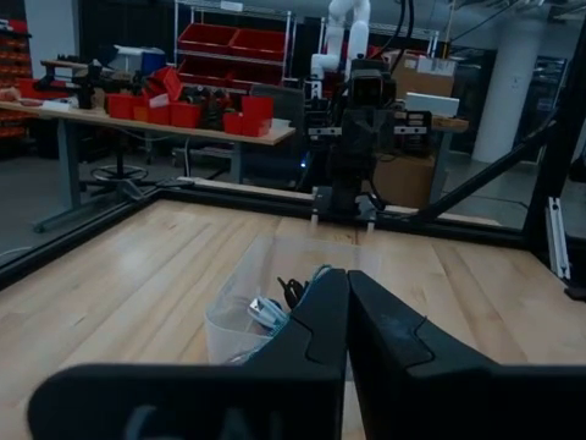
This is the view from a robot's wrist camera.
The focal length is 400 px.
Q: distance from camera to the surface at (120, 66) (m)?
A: 3.54 m
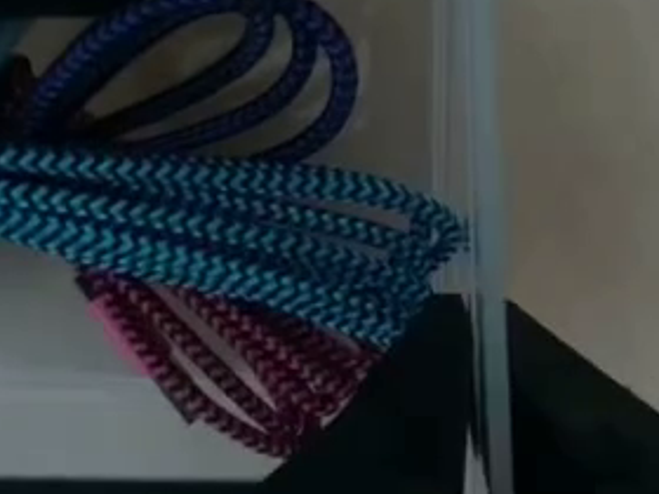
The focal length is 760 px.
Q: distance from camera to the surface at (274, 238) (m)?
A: 0.11 m
